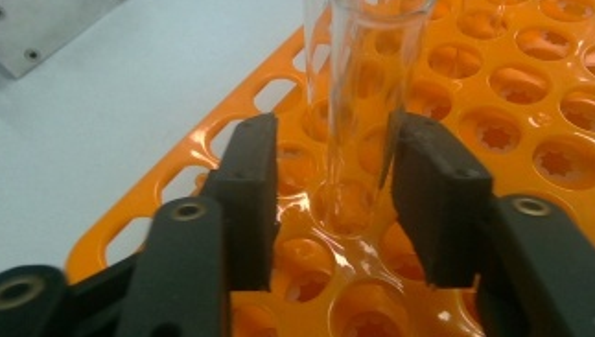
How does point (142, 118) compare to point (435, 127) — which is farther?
point (142, 118)

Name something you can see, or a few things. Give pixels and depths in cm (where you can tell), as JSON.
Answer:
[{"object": "glass tube", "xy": [367, 87]}, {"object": "orange rack", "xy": [560, 96], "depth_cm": 12.2}]

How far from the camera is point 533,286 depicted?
0.055 metres

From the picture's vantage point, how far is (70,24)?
0.842 feet

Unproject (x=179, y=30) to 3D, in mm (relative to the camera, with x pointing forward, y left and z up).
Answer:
(251, 74, 88)

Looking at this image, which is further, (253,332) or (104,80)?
(104,80)

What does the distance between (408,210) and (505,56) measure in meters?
0.082

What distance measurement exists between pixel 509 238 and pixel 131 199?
10.7 cm

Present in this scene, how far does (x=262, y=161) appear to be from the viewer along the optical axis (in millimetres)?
81

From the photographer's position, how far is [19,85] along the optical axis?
0.244 metres

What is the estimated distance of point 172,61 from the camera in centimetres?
23.5

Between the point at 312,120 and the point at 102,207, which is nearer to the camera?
the point at 312,120

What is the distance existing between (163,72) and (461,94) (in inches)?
6.66

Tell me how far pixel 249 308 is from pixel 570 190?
0.090m

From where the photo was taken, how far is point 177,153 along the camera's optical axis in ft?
0.439

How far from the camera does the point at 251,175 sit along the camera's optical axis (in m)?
0.077

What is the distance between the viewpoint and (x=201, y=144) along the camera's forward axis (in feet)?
0.442

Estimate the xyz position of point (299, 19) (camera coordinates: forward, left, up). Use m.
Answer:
(0.238, -0.001, 0.090)
